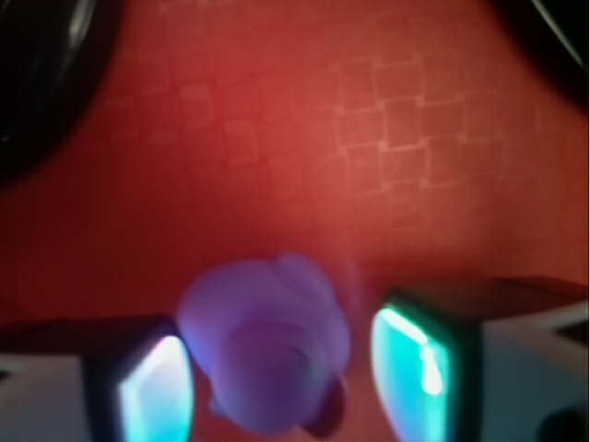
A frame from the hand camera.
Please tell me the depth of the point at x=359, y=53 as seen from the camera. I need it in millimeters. That's 60 millimeters.
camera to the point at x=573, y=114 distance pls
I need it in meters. Maybe 0.060 meters.
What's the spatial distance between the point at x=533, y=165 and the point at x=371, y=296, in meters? It's about 0.046 meters.
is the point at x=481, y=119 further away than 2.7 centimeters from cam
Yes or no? yes
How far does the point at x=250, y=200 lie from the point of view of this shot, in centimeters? Its depth is about 6.5 centimeters.
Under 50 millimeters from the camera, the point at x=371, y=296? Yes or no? no
